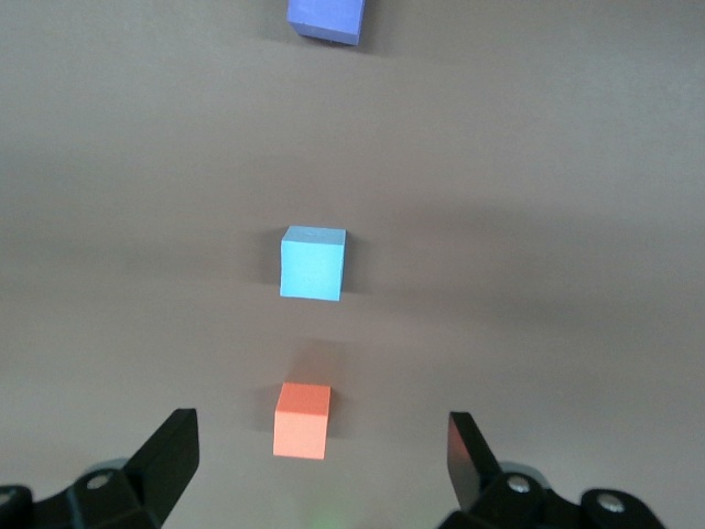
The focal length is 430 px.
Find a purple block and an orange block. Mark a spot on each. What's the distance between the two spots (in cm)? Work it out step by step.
Purple block: pixel (327, 19), depth ≈ 35.2 cm
Orange block: pixel (303, 419), depth ≈ 48.8 cm
Difference across the image ≈ 38.3 cm
Depth difference = 48.8 − 35.2 = 13.6 cm
Straight-line distance = √(difference across the image² + depth difference²) = √(38.3² + 13.6²) = 40.6 cm
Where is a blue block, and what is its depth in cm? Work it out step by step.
Pixel: (314, 261)
Edges: (281, 260), (344, 265)
Apparent size = √((344 − 281)² + (265 − 260)²) = 63 px
Real size ≈ 6.2 cm
Depth = focal length × real size ÷ apparent size = 430 × 6.2 ÷ 63 = 42.3 cm
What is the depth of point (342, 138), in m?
0.443
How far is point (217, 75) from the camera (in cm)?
42.3
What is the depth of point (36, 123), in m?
0.438
